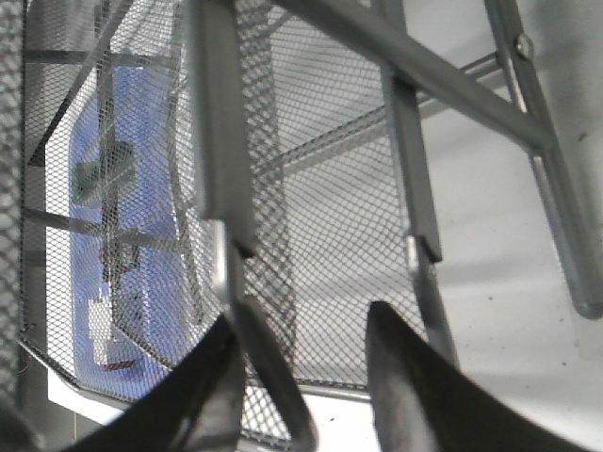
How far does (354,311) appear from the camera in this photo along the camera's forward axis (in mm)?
238

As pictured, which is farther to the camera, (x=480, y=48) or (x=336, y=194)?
(x=336, y=194)

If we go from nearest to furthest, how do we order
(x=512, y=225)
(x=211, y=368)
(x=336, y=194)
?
(x=211, y=368), (x=512, y=225), (x=336, y=194)

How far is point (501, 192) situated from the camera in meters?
0.182

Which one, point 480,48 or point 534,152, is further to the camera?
point 480,48

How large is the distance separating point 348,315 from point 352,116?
0.336ft

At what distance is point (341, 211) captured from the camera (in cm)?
23.9

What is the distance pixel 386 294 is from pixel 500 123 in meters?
0.104

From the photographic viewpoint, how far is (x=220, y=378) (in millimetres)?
85

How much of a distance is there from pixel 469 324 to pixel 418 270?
8.4 centimetres

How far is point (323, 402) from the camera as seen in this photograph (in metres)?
0.256

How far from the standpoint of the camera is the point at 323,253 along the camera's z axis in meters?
0.248

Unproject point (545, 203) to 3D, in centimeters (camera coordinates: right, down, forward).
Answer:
(8.5, -0.4, 16.1)

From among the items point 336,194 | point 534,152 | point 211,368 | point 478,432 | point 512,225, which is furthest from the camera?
point 336,194

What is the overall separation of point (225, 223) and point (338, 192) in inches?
6.38

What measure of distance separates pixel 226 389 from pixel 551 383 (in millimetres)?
133

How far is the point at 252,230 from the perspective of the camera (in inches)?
3.43

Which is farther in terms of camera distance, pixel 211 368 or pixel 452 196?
pixel 452 196

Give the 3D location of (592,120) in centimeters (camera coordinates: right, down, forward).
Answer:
(10.0, -3.2, 15.9)

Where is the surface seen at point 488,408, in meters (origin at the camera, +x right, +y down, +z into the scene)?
(0.028, 0.028, 0.069)

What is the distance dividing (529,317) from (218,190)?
14.0cm

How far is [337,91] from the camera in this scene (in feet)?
0.796

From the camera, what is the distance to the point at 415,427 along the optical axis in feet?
0.226
